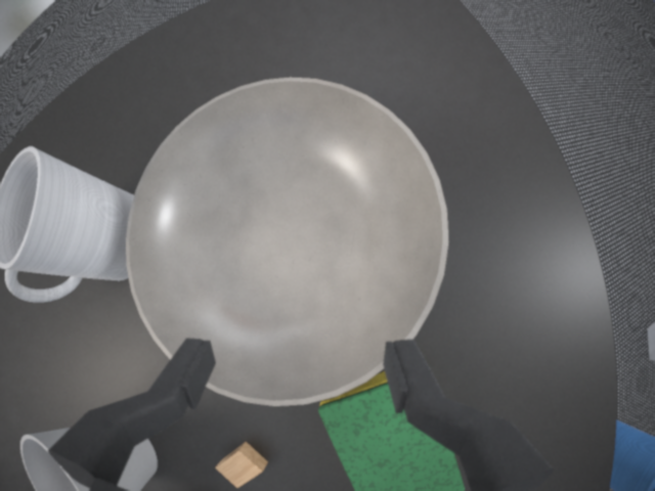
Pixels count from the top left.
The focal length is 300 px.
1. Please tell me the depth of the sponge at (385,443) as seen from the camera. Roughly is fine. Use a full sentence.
The distance from the camera to the sponge at (385,443) is 15 cm.
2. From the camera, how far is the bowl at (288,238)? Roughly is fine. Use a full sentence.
The estimated depth of the bowl at (288,238) from the camera is 19 cm.
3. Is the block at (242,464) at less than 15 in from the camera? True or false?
True
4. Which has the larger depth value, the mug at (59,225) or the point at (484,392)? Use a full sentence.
Measured from the camera, the farther of the mug at (59,225) and the point at (484,392) is the point at (484,392).
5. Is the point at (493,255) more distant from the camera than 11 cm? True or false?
True
